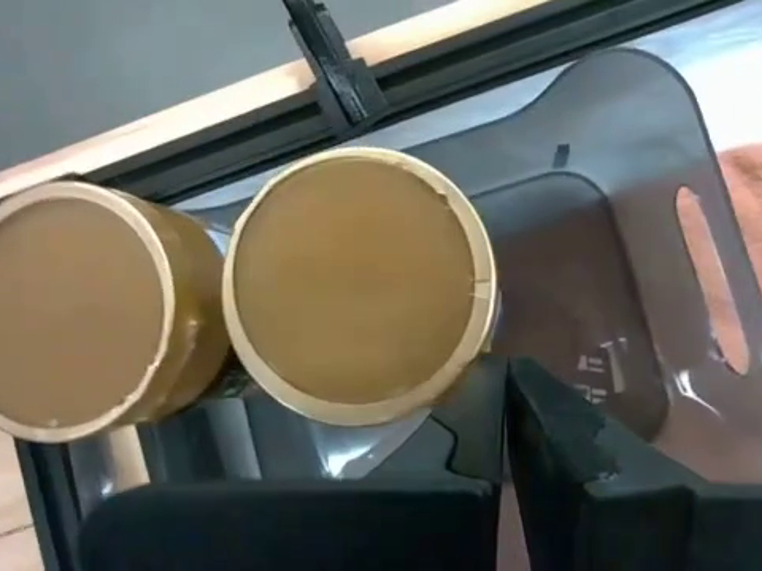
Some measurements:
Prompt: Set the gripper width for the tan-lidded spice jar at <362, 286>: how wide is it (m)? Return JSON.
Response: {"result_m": 0.057}

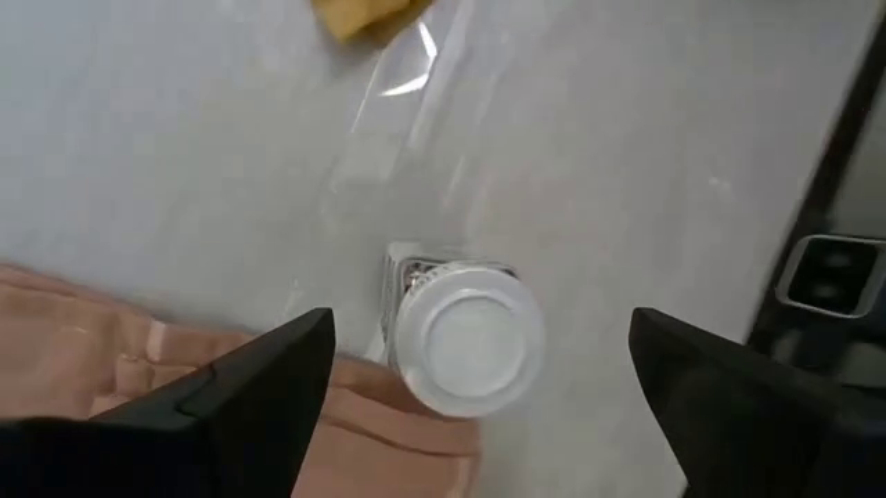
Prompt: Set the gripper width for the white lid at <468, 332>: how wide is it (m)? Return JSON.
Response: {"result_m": 0.044}

